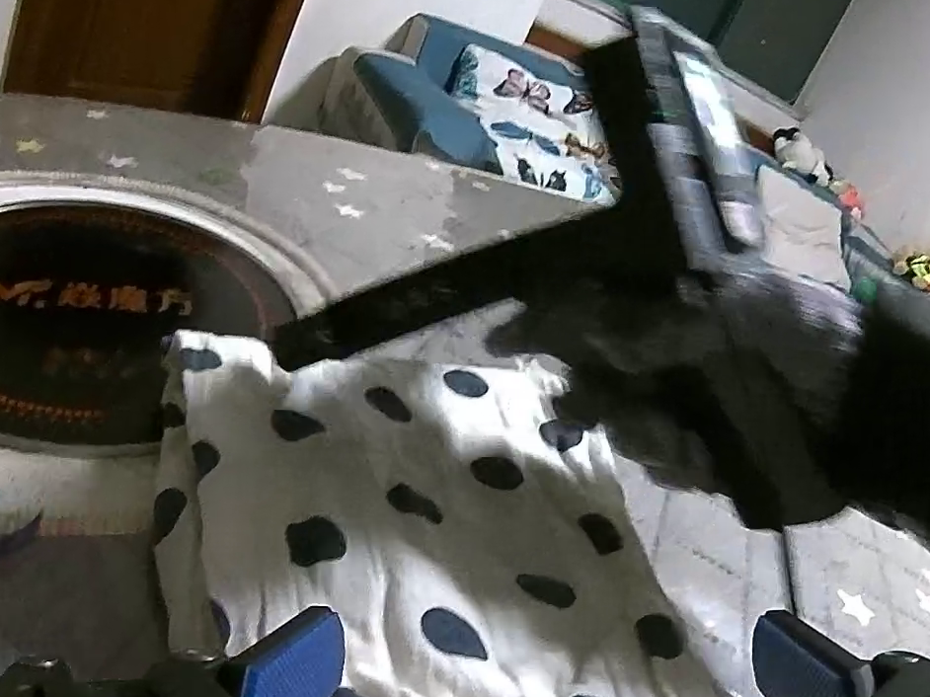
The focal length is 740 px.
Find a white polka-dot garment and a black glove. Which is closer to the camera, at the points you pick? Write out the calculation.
White polka-dot garment: pixel (525, 670), depth ≈ 20.0 cm
Black glove: pixel (767, 341), depth ≈ 23.4 cm
Depths: 20.0 < 23.4
Answer: white polka-dot garment
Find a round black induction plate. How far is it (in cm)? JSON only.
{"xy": [21, 323], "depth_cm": 27.1}
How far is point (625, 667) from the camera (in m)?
0.22
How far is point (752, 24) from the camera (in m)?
3.23
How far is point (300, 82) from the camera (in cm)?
202.1
